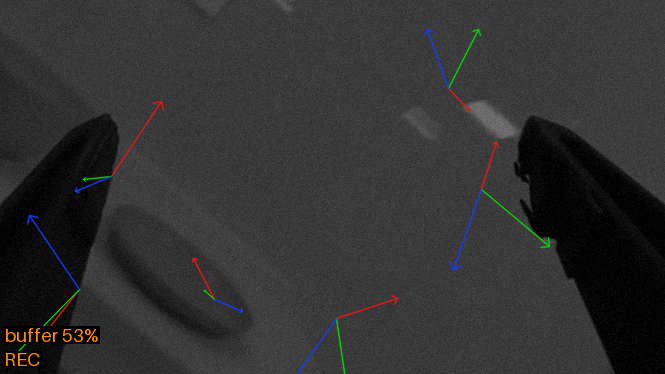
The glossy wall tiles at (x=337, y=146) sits 36.9 inches from the camera.
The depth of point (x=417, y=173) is 37.4 inches.
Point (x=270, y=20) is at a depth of 35.9 inches.
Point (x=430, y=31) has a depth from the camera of 36.7 inches.
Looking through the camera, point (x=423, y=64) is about 36.8 inches away.
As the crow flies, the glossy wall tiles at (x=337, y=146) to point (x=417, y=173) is 5.8 inches.
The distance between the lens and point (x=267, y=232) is 37.1 inches.
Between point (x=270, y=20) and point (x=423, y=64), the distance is 11.0 inches.
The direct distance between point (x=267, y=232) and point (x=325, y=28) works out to 14.7 inches.
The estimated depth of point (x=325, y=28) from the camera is 36.2 inches.
